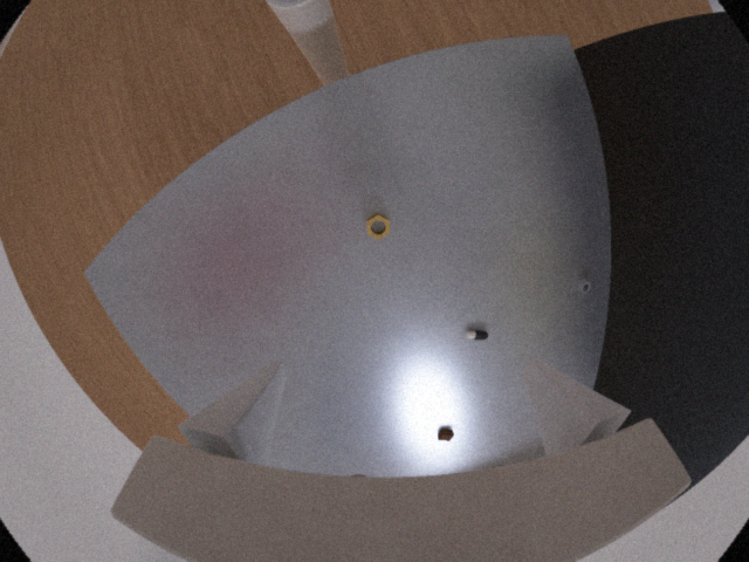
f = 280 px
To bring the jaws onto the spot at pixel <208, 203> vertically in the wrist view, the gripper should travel 0.040 metres up.
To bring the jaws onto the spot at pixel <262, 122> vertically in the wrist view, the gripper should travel 0.153 metres up.
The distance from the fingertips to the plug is 0.409 metres.
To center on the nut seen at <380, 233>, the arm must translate left.
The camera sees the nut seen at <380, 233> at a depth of 0.392 metres.
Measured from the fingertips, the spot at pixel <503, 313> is 0.426 metres away.
